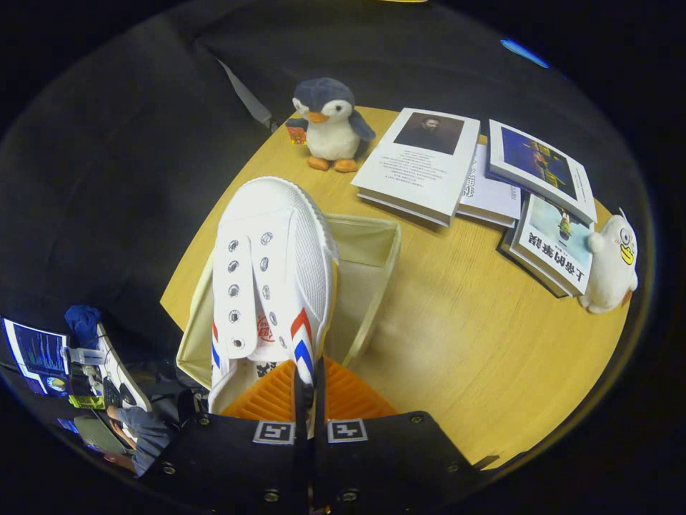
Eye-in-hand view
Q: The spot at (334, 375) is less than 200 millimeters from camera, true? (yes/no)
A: Yes
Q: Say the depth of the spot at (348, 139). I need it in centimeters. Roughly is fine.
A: 37 centimeters
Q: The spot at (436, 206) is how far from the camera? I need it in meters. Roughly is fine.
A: 0.30 meters
